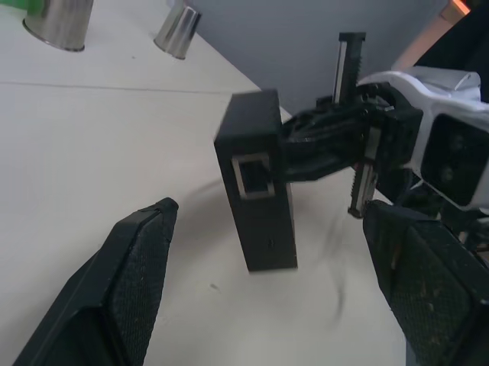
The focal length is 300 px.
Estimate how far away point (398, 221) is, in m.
0.08
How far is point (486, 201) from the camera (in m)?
0.14
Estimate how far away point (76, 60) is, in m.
0.32
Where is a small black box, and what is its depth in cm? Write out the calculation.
Pixel: (250, 156)
Edges: (225, 186), (283, 178)
Size in the image = sqrt((283 - 225)^2 + (186 - 178)^2) = 59 px
Physical size ≈ 2.2 cm
Depth = focal length * physical size / size in the image = 300 * 2.2 / 59 = 11.2 cm
